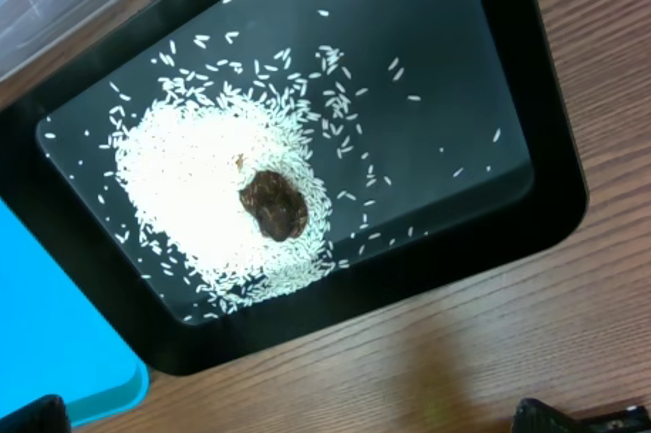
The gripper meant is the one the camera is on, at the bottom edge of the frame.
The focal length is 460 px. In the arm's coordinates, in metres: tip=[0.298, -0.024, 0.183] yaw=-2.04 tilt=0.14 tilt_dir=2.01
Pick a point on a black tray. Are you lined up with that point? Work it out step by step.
Black tray: at (510, 210)
Spot straight below the gripper: (318, 146)
Gap right in the picture ≈ 0.109 m
Gap up in the picture ≈ -0.031 m
Picture right, in the arm's axes = (cos(yaw), sin(yaw)) = (cos(-2.04), sin(-2.04)) = (-0.452, -0.892)
Picture up, in the arm's axes = (-sin(yaw), cos(yaw)) = (0.892, -0.452)
Move = gap right × picture right + gap up × picture up = 0.109 × (-0.452, -0.892) + (-0.031) × (0.892, -0.452) = (-0.077, -0.083) m
Goal = tip + move = (0.298, -0.024) + (-0.077, -0.083) = (0.221, -0.107) m
Distance to move = √((-0.077)² + (-0.083)²) = 0.113 m
Lined up (within 0.02 m)? 0.113 ≥ 0.02, so no
